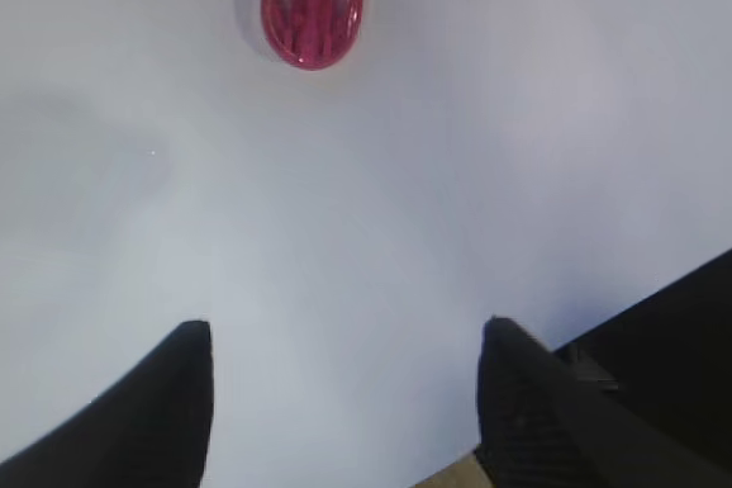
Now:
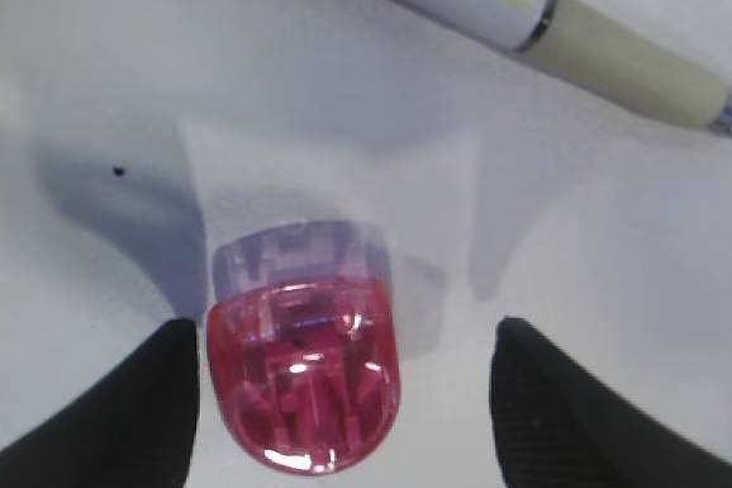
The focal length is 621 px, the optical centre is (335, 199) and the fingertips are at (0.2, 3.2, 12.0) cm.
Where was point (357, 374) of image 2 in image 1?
[338, 14]
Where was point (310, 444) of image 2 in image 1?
[305, 47]
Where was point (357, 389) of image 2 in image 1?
[337, 22]
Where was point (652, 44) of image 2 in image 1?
out of view
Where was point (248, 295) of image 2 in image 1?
out of view
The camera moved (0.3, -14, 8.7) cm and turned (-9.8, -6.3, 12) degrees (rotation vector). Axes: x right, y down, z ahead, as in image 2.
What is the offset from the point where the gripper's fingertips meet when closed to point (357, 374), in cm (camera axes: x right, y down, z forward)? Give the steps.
In image 1: (338, 14)
Lens distortion: small
Without the rotation = (338, 14) rotated by (9.8, 6.3, -12) degrees = (356, -113)
Disparity in y = -113 − 374 = -487 px
Pixels from centre = -113 − 199 = -312 px
Depth = (focal length × move down − pixels from centre × move ahead) ÷ disparity = (621 × (-14) − (-312) × 8.7) ÷ (-487) = (-8694 − (-2714.4)) ÷ (-487) = -5979.6 ÷ (-487) = 12.3 cm
Right of the camera = (x − centre x) × depth ÷ focal length = (357 − 335) × 12.3 ÷ 621 = 0.4 cm
Down from the camera = (y − centre y) × depth ÷ focal length = (374 − 199) × 12.3 ÷ 621 = 3.5 cm
From the fingertips = (right, down, depth) − fingertips = (0.4, 3.5, 12.3) − (0.2, 3.2, 12.0) = (0.2, 0.3, 0.3) cm
Between the fingers? yes
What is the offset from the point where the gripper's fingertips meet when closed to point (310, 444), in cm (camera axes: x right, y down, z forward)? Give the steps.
In image 1: (305, 47)
Lens distortion: small
Without the rotation = (305, 47) rotated by (9.8, 6.3, -12) degrees = (329, -67)
Disparity in y = -67 − 444 = -511 px
Pixels from centre = -67 − 199 = -266 px
Depth = (focal length × move down − pixels from centre × move ahead) ÷ disparity = (621 × (-14) − (-266) × 8.7) ÷ (-511) = (-8694 − (-2314.2)) ÷ (-511) = -6379.8 ÷ (-511) = 12.5 cm
Right of the camera = (x − centre x) × depth ÷ focal length = (310 − 335) × 12.5 ÷ 621 = -0.5 cm
Down from the camera = (y − centre y) × depth ÷ focal length = (444 − 199) × 12.5 ÷ 621 = 4.9 cm
From the fingertips = (right, down, depth) − fingertips = (-0.5, 4.9, 12.5) − (0.2, 3.2, 12.0) = (-0.7, 1.7, 0.5) cm
Between the fingers? maybe
